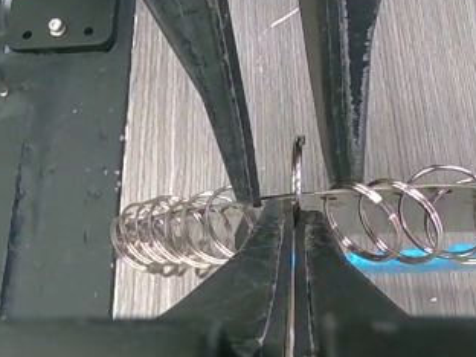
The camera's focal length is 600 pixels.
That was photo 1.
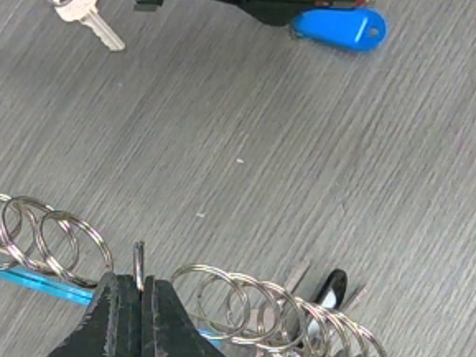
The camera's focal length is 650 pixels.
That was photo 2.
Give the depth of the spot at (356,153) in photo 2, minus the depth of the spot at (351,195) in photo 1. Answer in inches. 7.2 inches
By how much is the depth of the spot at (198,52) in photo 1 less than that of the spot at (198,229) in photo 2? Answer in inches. 7.9 inches
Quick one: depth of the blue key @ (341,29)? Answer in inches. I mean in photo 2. 13.3 inches
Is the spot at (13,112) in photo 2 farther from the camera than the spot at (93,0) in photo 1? no
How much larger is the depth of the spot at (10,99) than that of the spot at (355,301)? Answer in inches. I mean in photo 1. 11.7 inches
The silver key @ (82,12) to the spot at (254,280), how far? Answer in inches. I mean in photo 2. 7.0 inches
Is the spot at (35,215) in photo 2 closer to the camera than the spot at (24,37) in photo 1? yes
